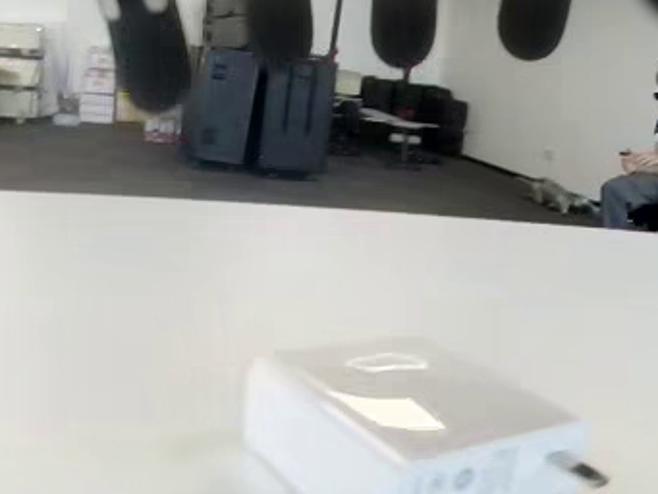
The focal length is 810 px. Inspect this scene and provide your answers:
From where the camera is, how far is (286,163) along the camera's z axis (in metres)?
4.790

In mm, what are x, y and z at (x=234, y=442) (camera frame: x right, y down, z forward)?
(-25, 52, 209)

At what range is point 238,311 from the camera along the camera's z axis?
1.033ft

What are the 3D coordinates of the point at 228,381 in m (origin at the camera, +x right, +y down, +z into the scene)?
(-0.032, 0.042, 0.249)

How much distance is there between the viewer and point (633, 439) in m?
0.244

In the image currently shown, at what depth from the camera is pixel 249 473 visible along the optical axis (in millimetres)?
195

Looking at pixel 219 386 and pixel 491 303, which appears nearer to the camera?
pixel 219 386

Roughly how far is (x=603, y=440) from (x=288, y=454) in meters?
0.110

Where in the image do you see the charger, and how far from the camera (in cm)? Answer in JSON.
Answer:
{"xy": [406, 454], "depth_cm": 15.7}

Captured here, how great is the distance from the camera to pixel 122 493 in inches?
6.88

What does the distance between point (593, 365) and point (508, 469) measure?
0.156 meters

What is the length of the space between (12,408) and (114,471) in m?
0.043

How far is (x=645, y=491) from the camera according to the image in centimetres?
20.8

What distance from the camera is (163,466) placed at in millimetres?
191

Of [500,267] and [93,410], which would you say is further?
[500,267]

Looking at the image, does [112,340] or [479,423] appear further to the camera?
[112,340]

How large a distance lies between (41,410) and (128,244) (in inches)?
7.37

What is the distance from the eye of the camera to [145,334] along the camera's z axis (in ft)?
0.906
